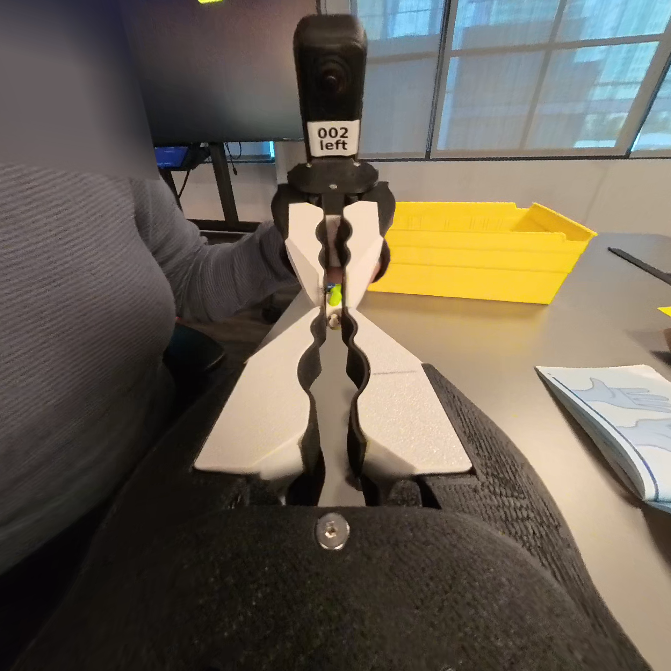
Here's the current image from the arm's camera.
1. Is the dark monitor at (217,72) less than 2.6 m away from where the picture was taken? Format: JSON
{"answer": true}
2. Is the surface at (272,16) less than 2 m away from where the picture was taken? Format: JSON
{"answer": true}
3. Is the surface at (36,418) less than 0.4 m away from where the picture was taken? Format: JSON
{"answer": true}
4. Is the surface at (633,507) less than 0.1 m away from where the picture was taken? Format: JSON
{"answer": false}
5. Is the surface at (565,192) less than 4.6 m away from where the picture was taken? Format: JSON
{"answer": true}
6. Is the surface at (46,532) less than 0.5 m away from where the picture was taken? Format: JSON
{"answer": true}
